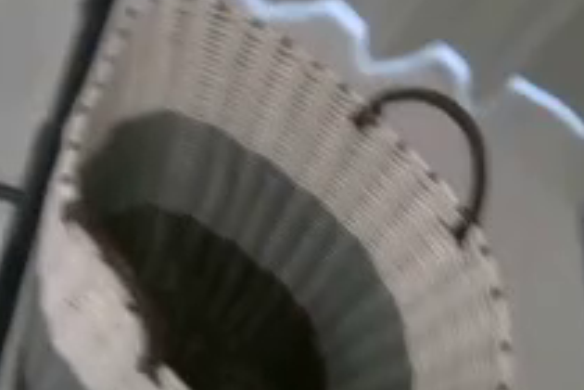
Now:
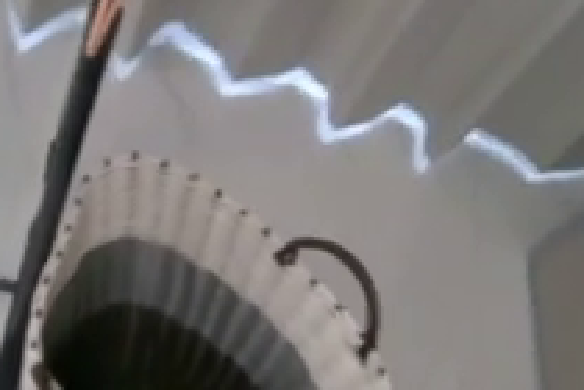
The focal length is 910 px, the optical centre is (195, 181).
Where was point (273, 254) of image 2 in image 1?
[351, 117]
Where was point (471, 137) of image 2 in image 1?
[515, 85]
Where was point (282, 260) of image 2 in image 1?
[361, 122]
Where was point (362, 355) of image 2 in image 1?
[460, 236]
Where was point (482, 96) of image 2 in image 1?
[538, 29]
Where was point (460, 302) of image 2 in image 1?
[509, 255]
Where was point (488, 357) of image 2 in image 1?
[540, 316]
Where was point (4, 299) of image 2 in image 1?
[2, 208]
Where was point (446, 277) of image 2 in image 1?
[493, 227]
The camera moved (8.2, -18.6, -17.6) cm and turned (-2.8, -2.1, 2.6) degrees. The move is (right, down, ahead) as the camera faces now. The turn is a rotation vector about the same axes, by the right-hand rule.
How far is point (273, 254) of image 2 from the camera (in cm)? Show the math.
In image 1: (351, 117)
Lens distortion: small
Corrected for the turn = (351, 117) rotated by (2.8, 2.1, -2.6) degrees = (382, 64)
Shift in y = 64 - 254 = -190 px
Pixels from centre = 64 - 181 = -117 px
Depth = (focal length × move down - pixels from centre × move ahead) / shift = (910 × (-18.6) - (-117) × (-17.6)) / (-190) = (-16926 - 2059.2) / (-190) = -18985.2 / (-190) = 99.9 cm
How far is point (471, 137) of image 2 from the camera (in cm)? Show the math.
In image 1: (515, 85)
Lens distortion: small
Corrected for the turn = (515, 85) rotated by (2.8, 2.1, -2.6) degrees = (549, 23)
Shift in y = 23 - 137 = -114 px
Pixels from centre = 23 - 181 = -158 px
Depth = (focal length × move down - pixels from centre × move ahead) / shift = (910 × (-18.6) - (-158) × (-17.6)) / (-114) = (-16926 - 2780.8) / (-114) = -19706.8 / (-114) = 172.9 cm
